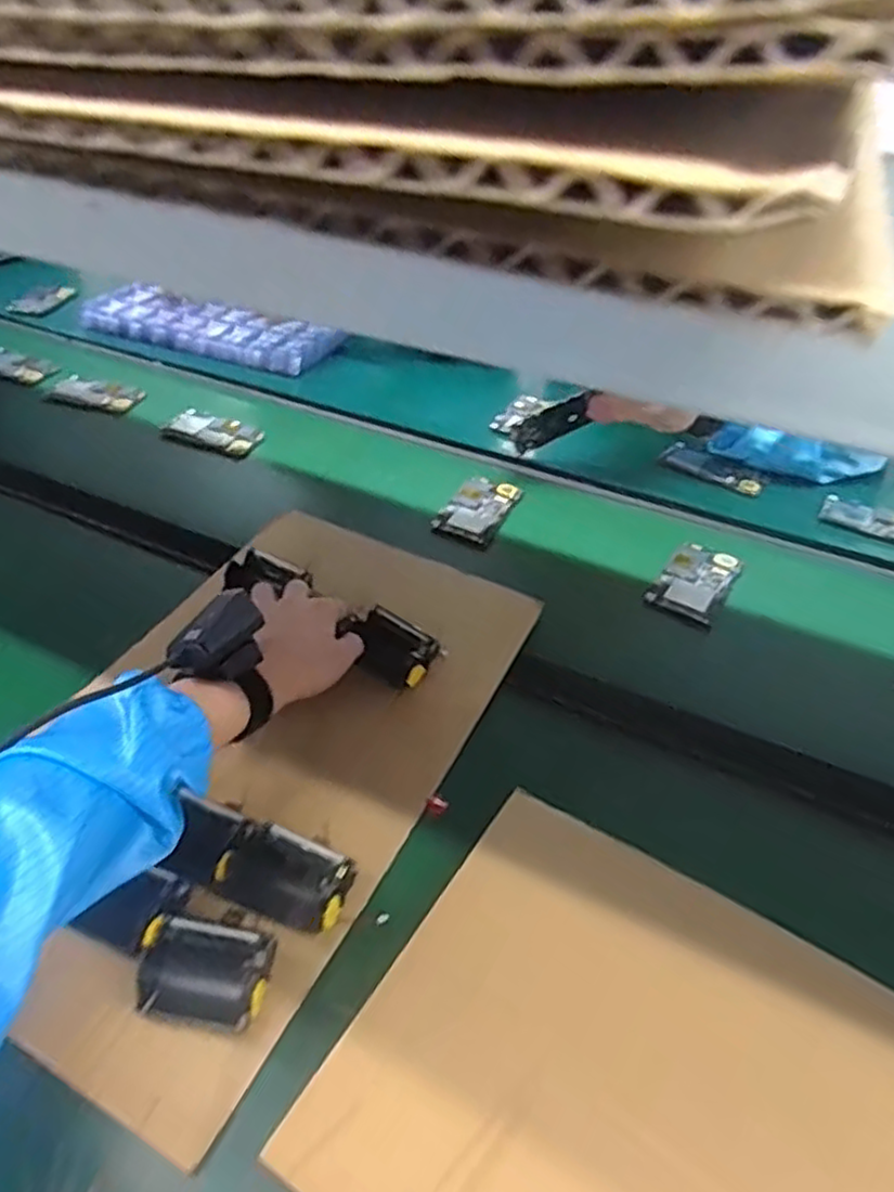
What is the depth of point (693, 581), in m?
0.773
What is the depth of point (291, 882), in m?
0.477
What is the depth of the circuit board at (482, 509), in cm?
86.0
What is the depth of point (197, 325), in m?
1.160
